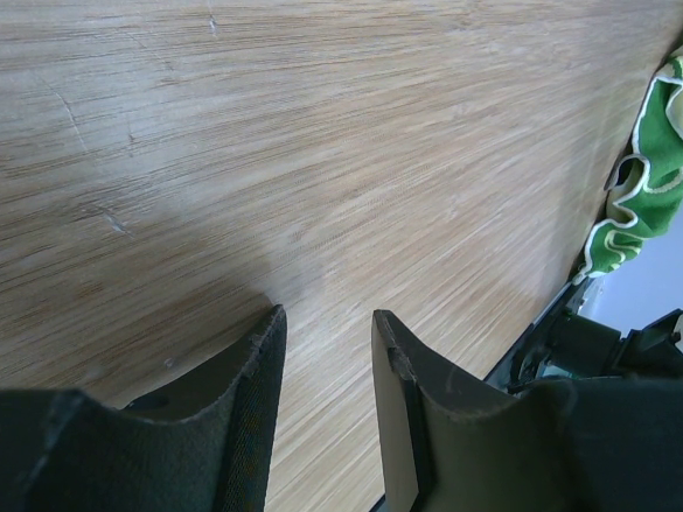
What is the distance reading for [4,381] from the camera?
0.092 m

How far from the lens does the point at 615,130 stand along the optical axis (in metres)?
0.446

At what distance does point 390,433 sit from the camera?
99mm

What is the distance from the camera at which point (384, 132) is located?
0.531 ft

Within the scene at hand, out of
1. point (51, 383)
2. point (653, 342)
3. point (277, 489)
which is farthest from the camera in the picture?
point (653, 342)

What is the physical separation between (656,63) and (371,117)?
495 mm

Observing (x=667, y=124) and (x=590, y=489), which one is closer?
(x=590, y=489)

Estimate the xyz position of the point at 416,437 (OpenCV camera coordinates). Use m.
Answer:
(0.012, 0.029, 0.072)

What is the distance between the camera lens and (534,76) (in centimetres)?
24.6

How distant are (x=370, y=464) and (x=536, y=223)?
21.4 centimetres

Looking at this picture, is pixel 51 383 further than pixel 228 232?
No

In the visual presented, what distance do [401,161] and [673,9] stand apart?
1.509 feet

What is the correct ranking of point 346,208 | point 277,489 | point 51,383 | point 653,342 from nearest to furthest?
point 51,383 → point 346,208 → point 277,489 → point 653,342

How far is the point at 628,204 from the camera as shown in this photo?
514 millimetres

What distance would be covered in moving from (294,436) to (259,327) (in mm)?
82

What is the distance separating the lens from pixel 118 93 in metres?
0.090

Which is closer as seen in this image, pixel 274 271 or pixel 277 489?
pixel 274 271

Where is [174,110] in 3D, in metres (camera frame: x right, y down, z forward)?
(-0.037, -0.032, 0.100)

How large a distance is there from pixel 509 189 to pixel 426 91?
4.96 inches

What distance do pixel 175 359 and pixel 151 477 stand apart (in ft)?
0.265

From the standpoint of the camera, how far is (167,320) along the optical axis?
0.118m

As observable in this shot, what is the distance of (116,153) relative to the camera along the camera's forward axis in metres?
0.094

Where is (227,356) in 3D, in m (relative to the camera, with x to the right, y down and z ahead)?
(-0.025, 0.022, 0.100)
